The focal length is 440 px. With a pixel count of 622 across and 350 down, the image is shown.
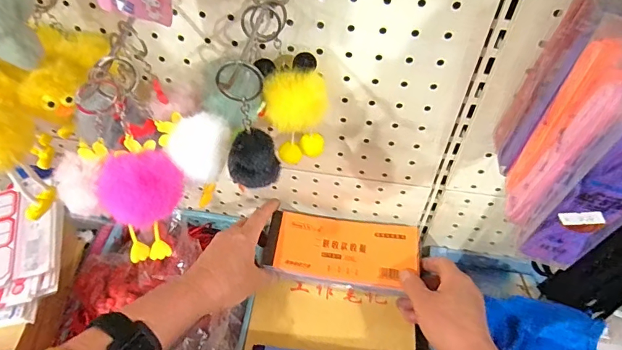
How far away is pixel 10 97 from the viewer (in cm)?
34.1

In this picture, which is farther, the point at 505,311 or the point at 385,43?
the point at 505,311

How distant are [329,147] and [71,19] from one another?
0.884ft

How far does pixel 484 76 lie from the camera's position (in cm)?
37.3

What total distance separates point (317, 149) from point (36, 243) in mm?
307

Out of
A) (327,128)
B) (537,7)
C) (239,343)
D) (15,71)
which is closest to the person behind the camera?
(537,7)

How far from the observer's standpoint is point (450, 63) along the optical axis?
1.180ft

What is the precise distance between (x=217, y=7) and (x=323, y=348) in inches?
14.40

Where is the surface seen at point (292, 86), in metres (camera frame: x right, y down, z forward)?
(-0.015, -0.071, 0.347)

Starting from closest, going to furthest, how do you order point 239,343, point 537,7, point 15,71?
1. point 537,7
2. point 15,71
3. point 239,343

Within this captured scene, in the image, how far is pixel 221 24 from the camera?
0.366m

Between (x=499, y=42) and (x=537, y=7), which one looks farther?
(x=499, y=42)

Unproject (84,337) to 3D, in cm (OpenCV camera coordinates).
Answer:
(-18.4, 13.2, 34.4)

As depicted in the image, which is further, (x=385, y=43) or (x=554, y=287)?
(x=554, y=287)

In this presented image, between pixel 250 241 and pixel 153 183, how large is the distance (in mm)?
179

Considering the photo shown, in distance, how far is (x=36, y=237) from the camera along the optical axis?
1.456 ft

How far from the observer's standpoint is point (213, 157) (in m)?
0.326

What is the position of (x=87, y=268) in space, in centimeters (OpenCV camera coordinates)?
(-27.1, 11.3, 51.7)

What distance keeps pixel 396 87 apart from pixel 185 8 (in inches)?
7.52

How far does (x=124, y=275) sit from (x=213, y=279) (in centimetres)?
14.8

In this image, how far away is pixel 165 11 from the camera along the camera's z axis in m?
0.279

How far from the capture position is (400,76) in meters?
0.376

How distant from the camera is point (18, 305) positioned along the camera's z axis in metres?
0.418
